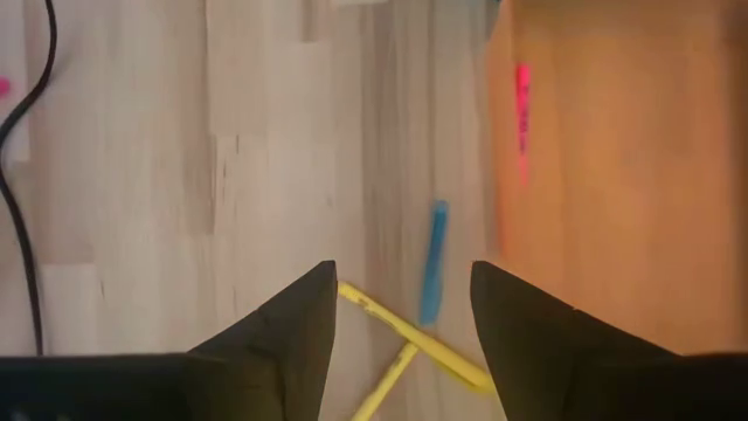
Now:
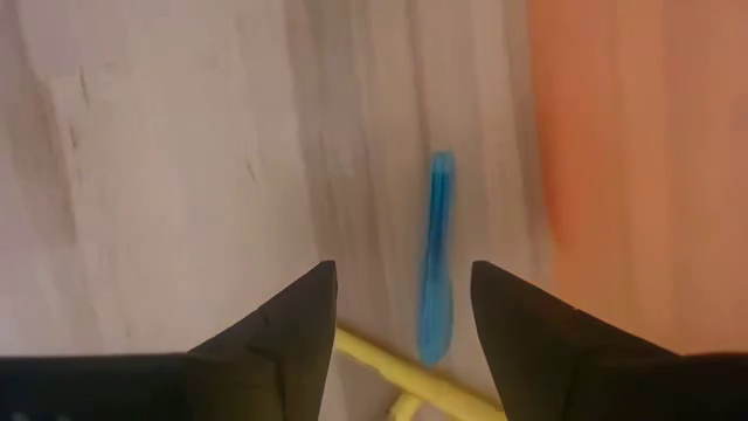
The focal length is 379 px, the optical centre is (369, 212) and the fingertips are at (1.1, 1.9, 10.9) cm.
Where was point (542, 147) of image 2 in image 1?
[497, 205]
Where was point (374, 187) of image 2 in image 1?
[402, 217]
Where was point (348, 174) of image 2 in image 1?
[388, 209]
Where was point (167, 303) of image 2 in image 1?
[264, 277]
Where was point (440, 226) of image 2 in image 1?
[437, 243]
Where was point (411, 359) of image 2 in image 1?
[414, 323]
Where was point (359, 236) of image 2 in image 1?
[390, 246]
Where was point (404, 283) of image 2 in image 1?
[414, 276]
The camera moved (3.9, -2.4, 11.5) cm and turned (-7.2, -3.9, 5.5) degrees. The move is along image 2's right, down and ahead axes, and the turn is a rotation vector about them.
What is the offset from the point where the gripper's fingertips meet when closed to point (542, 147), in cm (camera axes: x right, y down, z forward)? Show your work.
Same point in image 1: (497, 205)
Lens distortion: small, but there's too little parallax to triangulate reliably
Depth by eye ≈ 15.3 cm
Right of the camera = (x - centre x) × depth / focal length = (542 - 369) × 15.3 / 379 = 7.0 cm
Down from the camera = (y - centre y) × depth / focal length = (147 - 212) × 15.3 / 379 = -2.6 cm
Offset = (right, down, depth) - fingertips = (7.0, -2.6, 15.3) - (1.1, 1.9, 10.9) = (5.9, -4.5, 4.4) cm
Between the fingers? no
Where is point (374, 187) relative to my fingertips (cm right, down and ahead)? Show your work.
Same point in image 1: (402, 217)
Lens distortion: small
Corrected for the turn = (402, 217) rotated by (7.2, 3.9, -5.5) degrees = (427, 165)
Shift in x = 427 - 374 = 53 px
Pixels from centre = 427 - 369 = 58 px
Depth = (focal length × move right - pixels from centre × move ahead) / shift = (379 × 3.9 - 58 × 11.5) / 53 = (1478.1 - 667) / 53 = 811.1 / 53 = 15.3 cm
Right of the camera = (x - centre x) × depth / focal length = (374 - 369) × 15.3 / 379 = 0.2 cm
Down from the camera = (y - centre y) × depth / focal length = (187 - 212) × 15.3 / 379 = -1.0 cm
Offset = (right, down, depth) - fingertips = (0.2, -1.0, 15.3) - (1.1, 1.9, 10.9) = (-0.9, -2.9, 4.4) cm
Between the fingers? no
